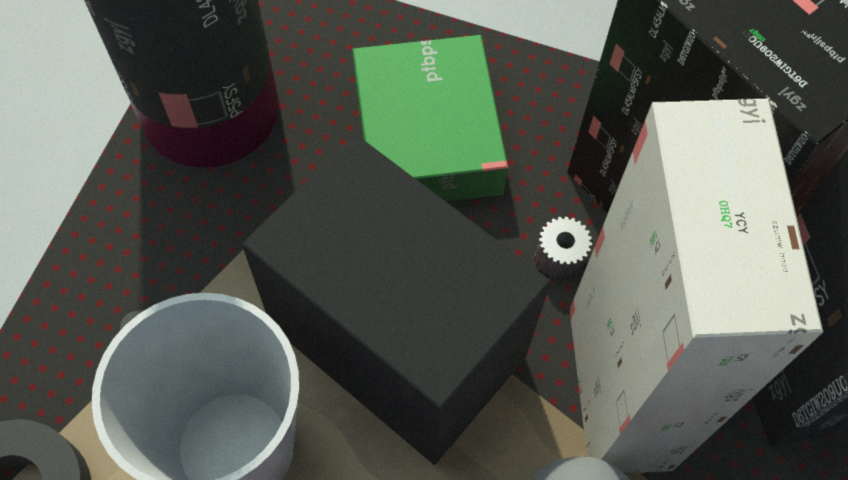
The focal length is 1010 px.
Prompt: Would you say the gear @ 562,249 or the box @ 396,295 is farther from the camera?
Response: Of the gear @ 562,249 and the box @ 396,295, the more remote from the camera is the gear.

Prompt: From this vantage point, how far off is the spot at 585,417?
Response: The distance from the camera to the spot at 585,417 comes out to 47.6cm.

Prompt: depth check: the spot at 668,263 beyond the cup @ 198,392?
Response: No.

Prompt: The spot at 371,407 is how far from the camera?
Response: The distance from the camera to the spot at 371,407 comes out to 47.5cm.

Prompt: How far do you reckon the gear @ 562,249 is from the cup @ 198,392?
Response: The straight-line distance between the gear @ 562,249 and the cup @ 198,392 is 18.8cm.

